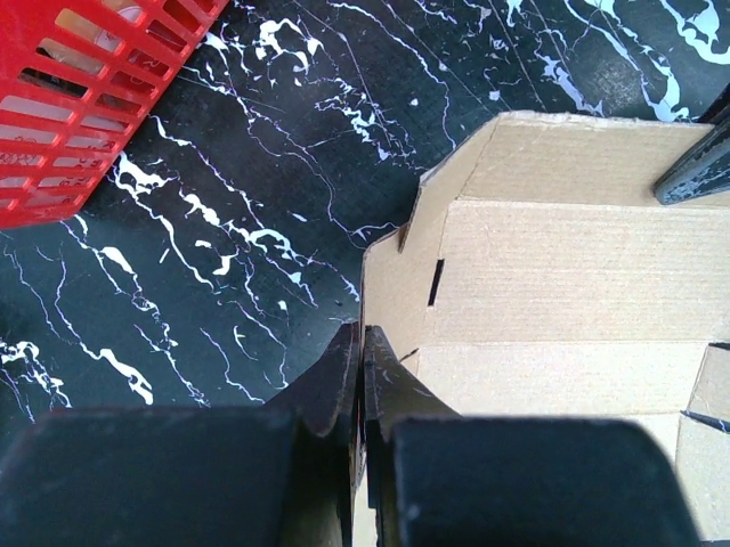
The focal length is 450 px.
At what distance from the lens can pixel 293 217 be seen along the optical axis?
291 mm

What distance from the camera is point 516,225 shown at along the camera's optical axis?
0.653 ft

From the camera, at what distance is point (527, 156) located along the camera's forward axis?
16.1cm

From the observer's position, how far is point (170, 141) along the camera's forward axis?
29.4 cm

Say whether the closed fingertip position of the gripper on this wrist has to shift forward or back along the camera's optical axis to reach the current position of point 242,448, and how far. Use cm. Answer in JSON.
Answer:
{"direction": "back", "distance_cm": 11.7}

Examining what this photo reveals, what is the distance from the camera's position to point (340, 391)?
3.47 inches

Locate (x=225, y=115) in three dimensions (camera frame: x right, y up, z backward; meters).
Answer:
(-0.092, 0.106, -0.289)

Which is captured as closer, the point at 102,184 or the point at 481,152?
the point at 481,152

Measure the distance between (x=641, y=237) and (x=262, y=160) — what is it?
0.728ft

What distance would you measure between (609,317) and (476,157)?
0.141 meters

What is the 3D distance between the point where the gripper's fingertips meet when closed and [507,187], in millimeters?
87

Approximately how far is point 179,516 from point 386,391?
61 millimetres

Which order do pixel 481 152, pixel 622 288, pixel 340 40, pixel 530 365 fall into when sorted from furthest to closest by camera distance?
pixel 340 40
pixel 530 365
pixel 622 288
pixel 481 152

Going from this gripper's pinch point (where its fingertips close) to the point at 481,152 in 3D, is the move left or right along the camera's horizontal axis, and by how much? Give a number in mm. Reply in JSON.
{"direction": "right", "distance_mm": 43}

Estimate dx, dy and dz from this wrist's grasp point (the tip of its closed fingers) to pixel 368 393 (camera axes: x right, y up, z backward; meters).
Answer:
(0.002, -0.004, 0.061)

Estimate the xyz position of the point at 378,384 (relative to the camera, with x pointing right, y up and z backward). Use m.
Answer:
(0.002, -0.022, -0.093)

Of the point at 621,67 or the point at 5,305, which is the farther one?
the point at 5,305

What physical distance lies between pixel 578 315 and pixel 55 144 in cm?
29.2

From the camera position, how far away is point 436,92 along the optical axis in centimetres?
27.4

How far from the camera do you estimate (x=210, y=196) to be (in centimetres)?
29.5

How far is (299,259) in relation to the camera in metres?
0.294

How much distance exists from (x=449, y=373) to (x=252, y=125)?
0.198 meters

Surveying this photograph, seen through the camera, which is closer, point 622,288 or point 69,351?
point 622,288

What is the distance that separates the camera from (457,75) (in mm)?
271

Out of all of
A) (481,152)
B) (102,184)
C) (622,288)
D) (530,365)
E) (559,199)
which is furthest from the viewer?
(102,184)

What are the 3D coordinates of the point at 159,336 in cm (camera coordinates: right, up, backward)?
(-14.5, -4.1, -31.0)

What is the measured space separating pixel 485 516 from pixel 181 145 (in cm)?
31.2
